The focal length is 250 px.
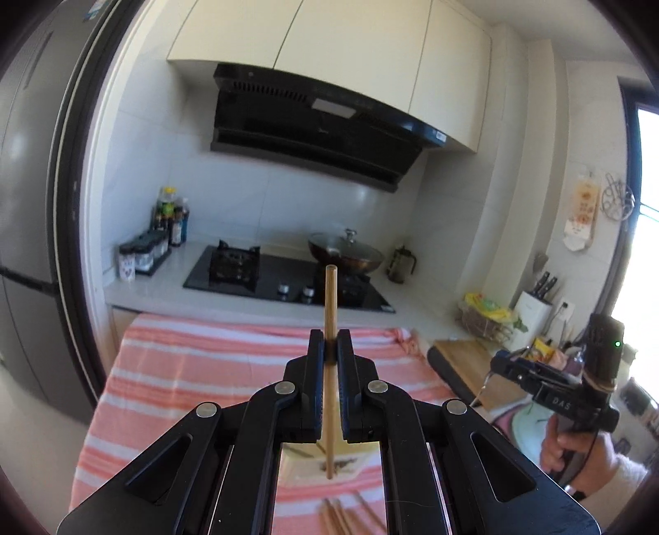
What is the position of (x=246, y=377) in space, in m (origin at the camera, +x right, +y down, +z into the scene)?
(-0.181, 0.238, 0.521)

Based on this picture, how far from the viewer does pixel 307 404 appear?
7.2cm

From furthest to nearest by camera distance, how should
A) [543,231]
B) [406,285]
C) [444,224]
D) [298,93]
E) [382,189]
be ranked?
[406,285] → [382,189] → [444,224] → [543,231] → [298,93]

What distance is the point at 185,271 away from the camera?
0.794 m

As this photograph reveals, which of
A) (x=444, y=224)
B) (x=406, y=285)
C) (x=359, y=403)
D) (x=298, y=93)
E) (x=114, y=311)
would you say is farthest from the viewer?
(x=406, y=285)

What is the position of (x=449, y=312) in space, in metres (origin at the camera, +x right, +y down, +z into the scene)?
(0.529, 0.174, 1.006)

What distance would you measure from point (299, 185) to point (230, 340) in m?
0.801

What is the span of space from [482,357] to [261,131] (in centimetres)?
117.4

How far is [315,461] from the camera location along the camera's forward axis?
0.269 metres

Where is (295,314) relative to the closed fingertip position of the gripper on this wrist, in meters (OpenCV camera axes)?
(-0.094, 0.090, 0.615)

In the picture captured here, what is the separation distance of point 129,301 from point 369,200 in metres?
1.140

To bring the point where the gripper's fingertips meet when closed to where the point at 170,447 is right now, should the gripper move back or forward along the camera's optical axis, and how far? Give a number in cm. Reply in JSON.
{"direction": "back", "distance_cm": 8.7}

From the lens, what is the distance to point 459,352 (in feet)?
2.320

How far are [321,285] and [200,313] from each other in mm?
476

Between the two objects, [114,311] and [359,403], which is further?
[114,311]

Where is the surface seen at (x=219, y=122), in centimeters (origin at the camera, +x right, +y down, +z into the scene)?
(-42.6, -59.5, 81.9)

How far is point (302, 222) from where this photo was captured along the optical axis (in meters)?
1.218

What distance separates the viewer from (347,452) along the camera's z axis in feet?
0.948

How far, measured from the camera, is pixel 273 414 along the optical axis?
2.45 inches

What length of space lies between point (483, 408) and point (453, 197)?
0.901m

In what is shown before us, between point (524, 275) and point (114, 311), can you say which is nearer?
point (114, 311)

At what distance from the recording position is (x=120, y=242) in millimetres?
620

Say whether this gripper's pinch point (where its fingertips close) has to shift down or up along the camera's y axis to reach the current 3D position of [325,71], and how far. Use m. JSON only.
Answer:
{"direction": "up", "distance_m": 0.693}

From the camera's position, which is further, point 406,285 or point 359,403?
point 406,285

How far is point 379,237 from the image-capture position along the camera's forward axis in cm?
134.6

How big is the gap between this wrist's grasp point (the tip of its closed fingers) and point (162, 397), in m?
0.467

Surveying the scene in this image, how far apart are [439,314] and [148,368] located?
1.064 m
